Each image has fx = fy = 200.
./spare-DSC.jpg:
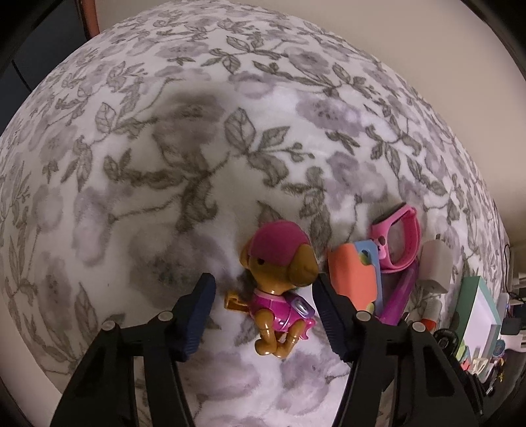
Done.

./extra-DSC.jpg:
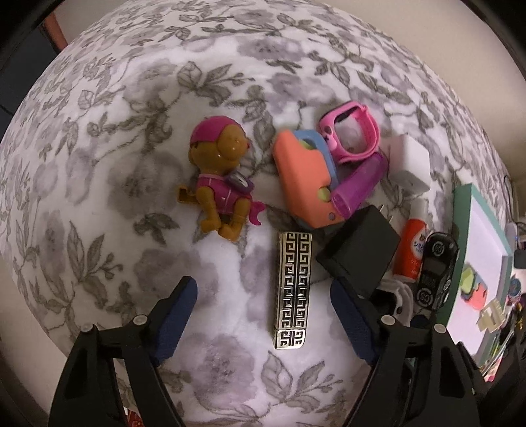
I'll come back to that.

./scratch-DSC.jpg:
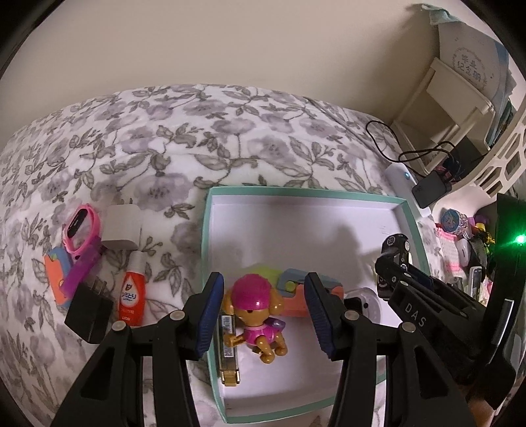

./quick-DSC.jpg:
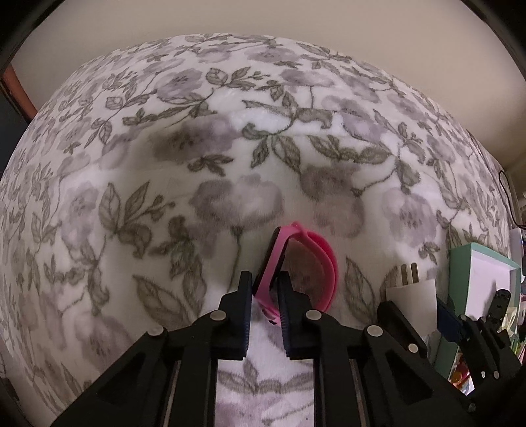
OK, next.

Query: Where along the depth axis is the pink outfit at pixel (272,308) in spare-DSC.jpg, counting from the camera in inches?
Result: Looking through the camera, the pink outfit at pixel (272,308) in spare-DSC.jpg is about 4.0 inches away.
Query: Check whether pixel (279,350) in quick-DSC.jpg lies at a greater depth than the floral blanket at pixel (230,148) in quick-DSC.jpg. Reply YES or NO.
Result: NO.
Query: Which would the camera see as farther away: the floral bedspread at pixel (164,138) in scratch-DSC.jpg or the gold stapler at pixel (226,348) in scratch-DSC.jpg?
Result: Of the floral bedspread at pixel (164,138) in scratch-DSC.jpg and the gold stapler at pixel (226,348) in scratch-DSC.jpg, the one sitting further away is the floral bedspread.
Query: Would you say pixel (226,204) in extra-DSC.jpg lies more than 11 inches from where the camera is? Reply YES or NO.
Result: NO.
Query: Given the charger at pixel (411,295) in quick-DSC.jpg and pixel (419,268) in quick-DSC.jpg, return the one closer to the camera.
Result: Of pixel (419,268) in quick-DSC.jpg and the charger at pixel (411,295) in quick-DSC.jpg, the one nearer the lens is the charger at pixel (411,295) in quick-DSC.jpg.
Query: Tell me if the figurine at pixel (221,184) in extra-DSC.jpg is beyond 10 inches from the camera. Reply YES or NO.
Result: NO.
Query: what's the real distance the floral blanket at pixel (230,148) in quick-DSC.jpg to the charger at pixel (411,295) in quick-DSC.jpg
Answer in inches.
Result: The charger at pixel (411,295) in quick-DSC.jpg lies at a distance from the floral blanket at pixel (230,148) in quick-DSC.jpg of about 7.0 inches.
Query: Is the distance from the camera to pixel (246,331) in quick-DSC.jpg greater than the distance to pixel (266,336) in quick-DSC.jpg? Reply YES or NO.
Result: NO.
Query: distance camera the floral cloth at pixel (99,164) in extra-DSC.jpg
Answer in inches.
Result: Measured from the camera, the floral cloth at pixel (99,164) in extra-DSC.jpg is 5.1 inches away.
